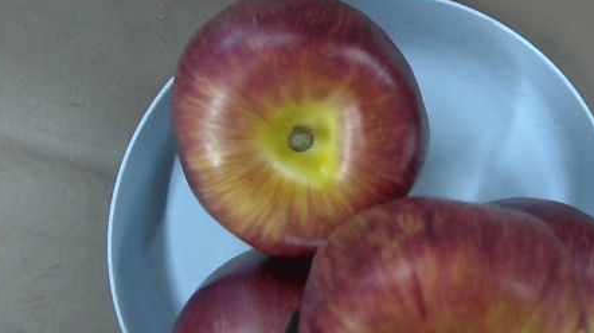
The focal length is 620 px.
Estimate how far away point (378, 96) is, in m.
0.167
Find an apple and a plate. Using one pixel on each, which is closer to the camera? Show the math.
Apple: pixel (300, 118), depth ~ 16.6 cm
Plate: pixel (515, 132), depth ~ 23.7 cm
Compare the depths: 16.6 < 23.7
Closer to the camera: apple
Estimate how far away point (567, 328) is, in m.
0.116
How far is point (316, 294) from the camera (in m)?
0.121
